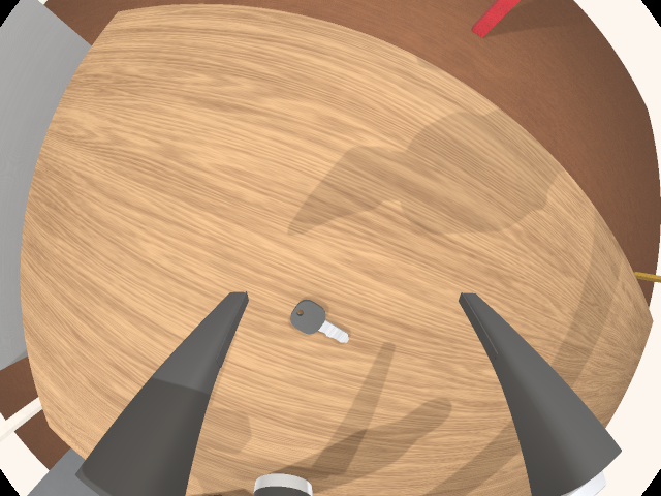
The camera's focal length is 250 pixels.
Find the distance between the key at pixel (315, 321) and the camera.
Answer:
14.0 centimeters.
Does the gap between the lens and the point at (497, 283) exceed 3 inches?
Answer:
Yes.
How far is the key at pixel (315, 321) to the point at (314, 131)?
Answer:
11.2 centimeters.
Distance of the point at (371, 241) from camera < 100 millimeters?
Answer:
No.
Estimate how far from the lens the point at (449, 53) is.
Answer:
75.2 centimeters.
